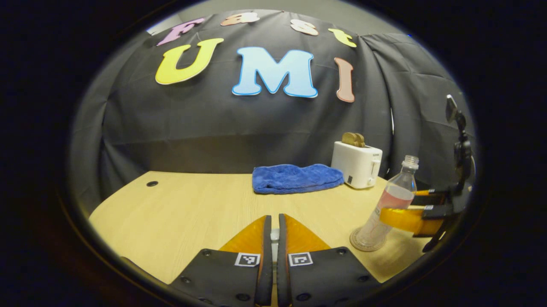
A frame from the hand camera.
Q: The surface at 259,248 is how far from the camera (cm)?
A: Roughly 7.4 centimeters.
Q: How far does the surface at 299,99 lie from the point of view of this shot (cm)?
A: I'd estimate 54.5 centimeters.
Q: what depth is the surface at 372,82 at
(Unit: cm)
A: It's about 57.2 centimeters away.
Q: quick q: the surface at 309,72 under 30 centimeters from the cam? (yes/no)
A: no
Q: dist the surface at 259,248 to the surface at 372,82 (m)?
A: It comes to 1.052 meters.
